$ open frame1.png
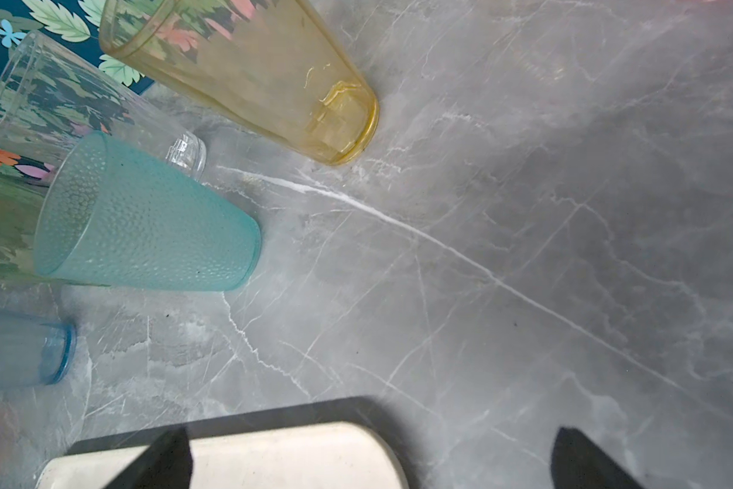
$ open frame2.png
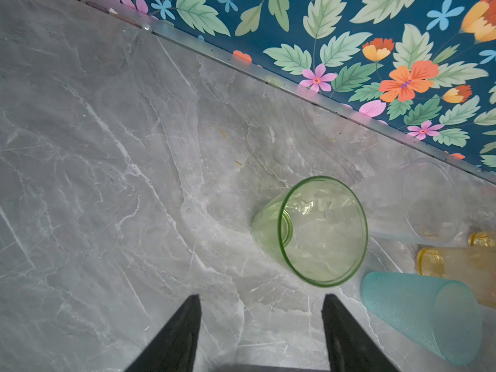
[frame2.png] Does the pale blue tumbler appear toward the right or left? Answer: Right.
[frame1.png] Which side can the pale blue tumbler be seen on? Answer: Left.
